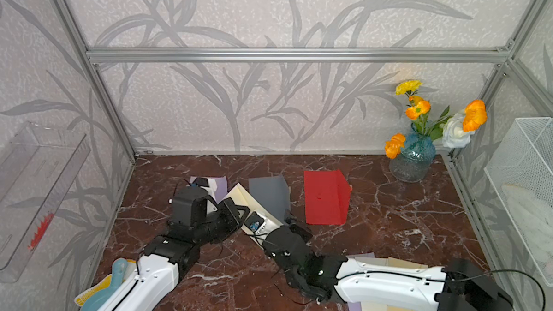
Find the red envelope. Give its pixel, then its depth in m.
(327, 193), 1.123 m
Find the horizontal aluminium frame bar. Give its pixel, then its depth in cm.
(96, 56), 95.0 cm
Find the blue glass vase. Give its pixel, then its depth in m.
(413, 162), 1.075 m
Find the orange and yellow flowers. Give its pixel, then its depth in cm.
(455, 130), 82.9 cm
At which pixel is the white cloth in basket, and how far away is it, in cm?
(546, 232), 77.3 cm
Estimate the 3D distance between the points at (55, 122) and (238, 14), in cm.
55.0
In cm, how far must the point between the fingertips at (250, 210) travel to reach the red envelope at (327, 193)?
37.9
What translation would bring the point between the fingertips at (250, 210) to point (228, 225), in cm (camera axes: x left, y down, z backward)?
3.9, 2.5, 9.2
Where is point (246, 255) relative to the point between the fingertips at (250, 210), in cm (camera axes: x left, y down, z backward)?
2.2, 14.2, -15.3
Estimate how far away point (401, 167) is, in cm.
112.2
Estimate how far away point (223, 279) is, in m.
0.933
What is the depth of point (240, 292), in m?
0.907
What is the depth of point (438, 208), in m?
1.087
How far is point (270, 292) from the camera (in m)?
0.908
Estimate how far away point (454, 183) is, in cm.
116.6
